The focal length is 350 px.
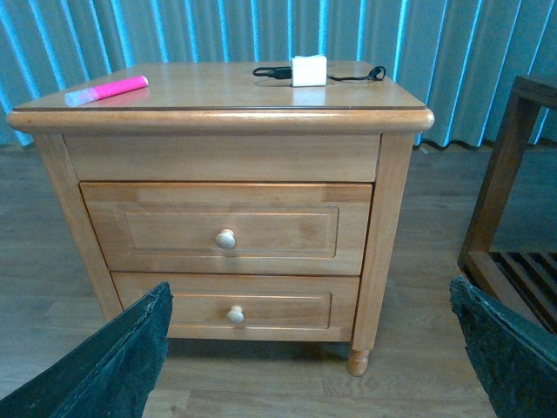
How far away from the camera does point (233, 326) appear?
1.880ft

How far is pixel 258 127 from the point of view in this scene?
14.82 inches

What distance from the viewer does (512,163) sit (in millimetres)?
754

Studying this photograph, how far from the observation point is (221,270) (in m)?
0.507

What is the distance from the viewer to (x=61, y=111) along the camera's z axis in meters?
0.385

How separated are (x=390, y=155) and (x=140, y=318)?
1.213 feet

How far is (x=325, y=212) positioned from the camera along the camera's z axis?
44.6cm

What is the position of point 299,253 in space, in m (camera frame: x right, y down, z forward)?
(0.029, 0.056, 0.484)

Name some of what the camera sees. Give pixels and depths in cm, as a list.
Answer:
- drawer (224,228): 46.7 cm
- marker (107,90): 43.0 cm

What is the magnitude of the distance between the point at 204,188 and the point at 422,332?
1.867 ft

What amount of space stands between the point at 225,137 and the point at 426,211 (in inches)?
38.10

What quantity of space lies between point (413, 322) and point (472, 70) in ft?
4.480

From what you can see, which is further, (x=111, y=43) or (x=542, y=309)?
(x=111, y=43)

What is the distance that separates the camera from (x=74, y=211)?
46.1 cm

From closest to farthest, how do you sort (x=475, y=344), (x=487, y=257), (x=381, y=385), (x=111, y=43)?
1. (x=475, y=344)
2. (x=381, y=385)
3. (x=487, y=257)
4. (x=111, y=43)

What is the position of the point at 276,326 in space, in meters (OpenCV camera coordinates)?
(-0.005, 0.186, 0.570)

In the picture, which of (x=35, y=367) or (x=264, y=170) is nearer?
(x=264, y=170)

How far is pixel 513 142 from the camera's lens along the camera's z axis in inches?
28.71
